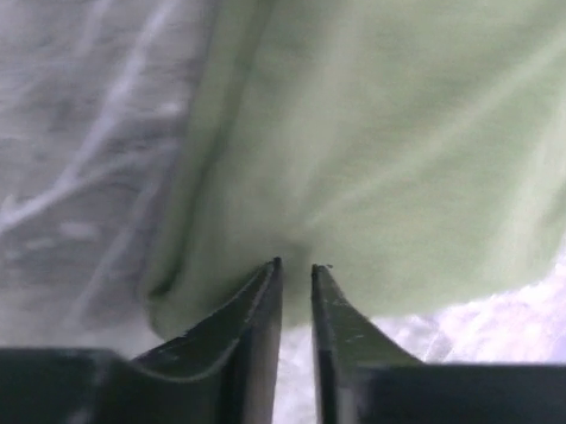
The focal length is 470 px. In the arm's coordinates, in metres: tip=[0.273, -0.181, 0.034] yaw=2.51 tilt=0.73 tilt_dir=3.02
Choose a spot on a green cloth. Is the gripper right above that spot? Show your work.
Green cloth: pixel (409, 87)
Going straight down, the gripper lands at: (280, 260)
Error right in the picture: about 0.051 m
Error up in the picture: about 0.051 m
Picture right, in the arm's axes = (cos(yaw), sin(yaw)) = (cos(2.51), sin(2.51)) = (-0.807, 0.590)
Picture up, in the arm's axes = (-sin(yaw), cos(yaw)) = (-0.590, -0.807)
Move = error right * picture right + error up * picture up = 0.051 * (-0.807, 0.590) + 0.051 * (-0.590, -0.807) = (-0.071, -0.011) m
Target = tip + move = (0.273, -0.181) + (-0.071, -0.011) = (0.202, -0.192) m
Length of the move = sqrt((-0.071)^2 + (-0.011)^2) = 0.072 m
Lined up (within 0.02 m)? 0.072 >= 0.02, so no
